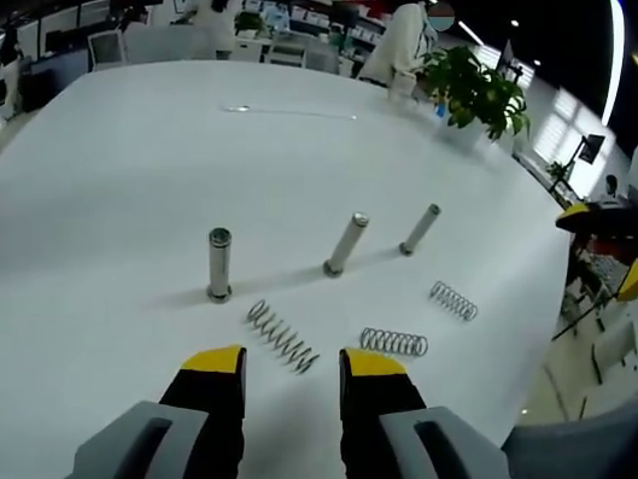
In this image, which is closer: the surface at x=305, y=66 or the surface at x=187, y=75?
surface at x=187, y=75

In this image, which is closer: the surface at x=203, y=185 or the surface at x=358, y=196?
surface at x=203, y=185

In this image, which is closer: the surface at x=479, y=228 or the surface at x=113, y=412?
surface at x=113, y=412

How far is the surface at x=450, y=88 from where the picture was taken? Give it in cm. Digits only.
58.8

